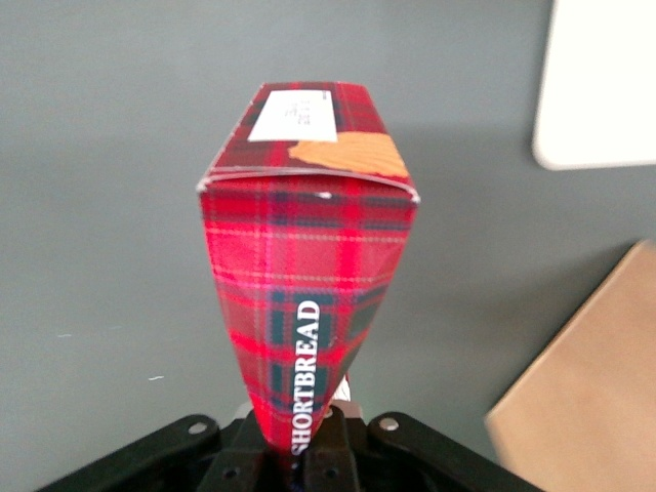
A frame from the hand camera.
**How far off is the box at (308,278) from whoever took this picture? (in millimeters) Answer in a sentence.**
The box at (308,278) sits 72mm from the camera.

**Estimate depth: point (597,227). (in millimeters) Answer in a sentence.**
The distance from the camera to point (597,227) is 509mm.

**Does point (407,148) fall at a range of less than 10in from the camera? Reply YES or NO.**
NO.

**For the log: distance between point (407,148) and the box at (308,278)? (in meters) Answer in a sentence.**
distance from point (407,148) to the box at (308,278) is roughly 0.427m

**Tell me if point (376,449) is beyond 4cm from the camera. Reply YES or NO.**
YES.

